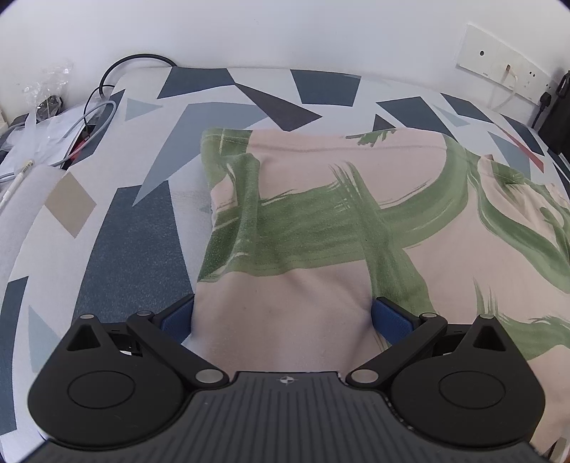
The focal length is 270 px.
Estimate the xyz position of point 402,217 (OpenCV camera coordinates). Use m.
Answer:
(0.081, -0.013, 0.174)

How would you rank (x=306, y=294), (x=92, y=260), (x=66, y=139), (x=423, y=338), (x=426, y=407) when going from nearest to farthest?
(x=426, y=407), (x=423, y=338), (x=306, y=294), (x=92, y=260), (x=66, y=139)

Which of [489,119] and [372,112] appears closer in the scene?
[372,112]

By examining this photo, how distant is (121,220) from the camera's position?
0.631 feet

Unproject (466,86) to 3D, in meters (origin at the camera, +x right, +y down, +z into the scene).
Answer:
(0.339, -0.281, 0.354)

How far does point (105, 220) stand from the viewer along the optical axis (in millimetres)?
192

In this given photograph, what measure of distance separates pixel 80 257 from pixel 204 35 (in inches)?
13.11

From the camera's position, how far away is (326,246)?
0.158 meters

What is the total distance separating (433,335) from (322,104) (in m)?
0.283

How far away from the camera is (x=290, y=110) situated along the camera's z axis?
27.2 cm

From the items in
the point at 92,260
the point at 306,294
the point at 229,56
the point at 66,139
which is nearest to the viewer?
the point at 306,294

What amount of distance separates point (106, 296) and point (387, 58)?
471 millimetres

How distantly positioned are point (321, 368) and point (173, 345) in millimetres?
85

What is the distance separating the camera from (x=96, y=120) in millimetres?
281

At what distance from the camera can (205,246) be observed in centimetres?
17.7

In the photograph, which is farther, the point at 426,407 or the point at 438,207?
the point at 438,207

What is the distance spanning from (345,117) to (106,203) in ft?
0.857

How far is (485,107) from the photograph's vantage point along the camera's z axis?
0.376 metres

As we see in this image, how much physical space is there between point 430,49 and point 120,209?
48.7cm

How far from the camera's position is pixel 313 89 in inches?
12.08

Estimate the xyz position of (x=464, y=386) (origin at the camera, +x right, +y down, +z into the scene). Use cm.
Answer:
(4.5, 3.8, 4.8)

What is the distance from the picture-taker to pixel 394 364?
0.064 meters

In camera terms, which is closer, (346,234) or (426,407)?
(426,407)
